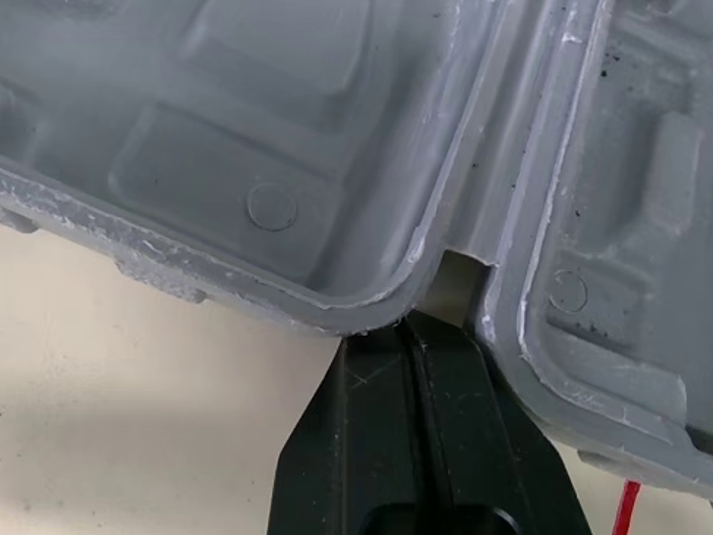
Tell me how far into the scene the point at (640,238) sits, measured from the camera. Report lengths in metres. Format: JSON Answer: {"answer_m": 0.107}
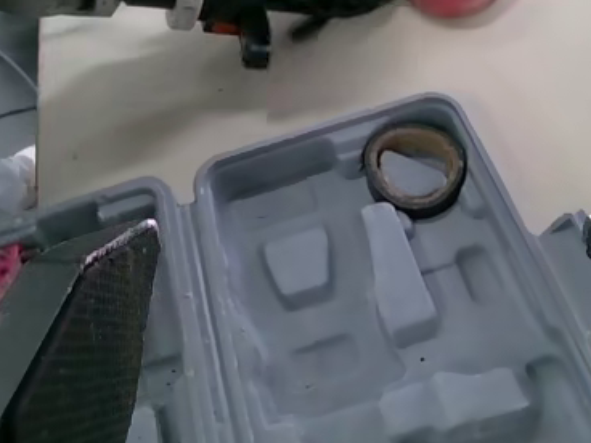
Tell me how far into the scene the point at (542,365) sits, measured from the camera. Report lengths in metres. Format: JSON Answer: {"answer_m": 0.218}
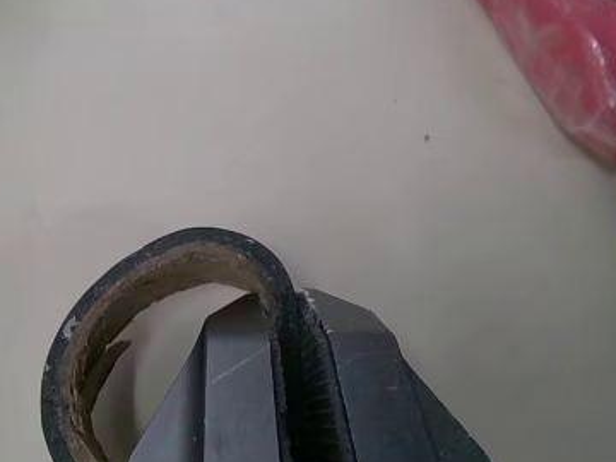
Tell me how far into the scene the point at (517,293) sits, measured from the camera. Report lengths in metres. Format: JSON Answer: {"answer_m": 0.111}
